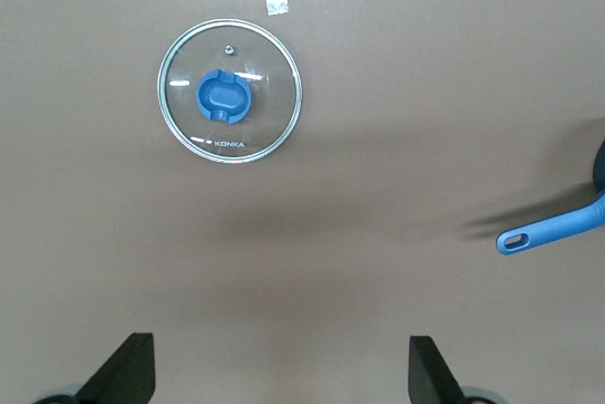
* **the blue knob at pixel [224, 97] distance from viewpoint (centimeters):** 48.7
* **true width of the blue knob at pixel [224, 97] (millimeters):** 62
